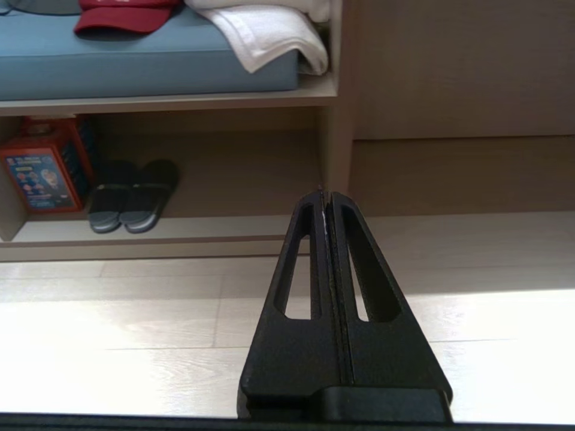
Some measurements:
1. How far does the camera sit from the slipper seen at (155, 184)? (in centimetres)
The depth is 104.5 cm.
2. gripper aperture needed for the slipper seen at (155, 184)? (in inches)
Best guess: 4.0 in.
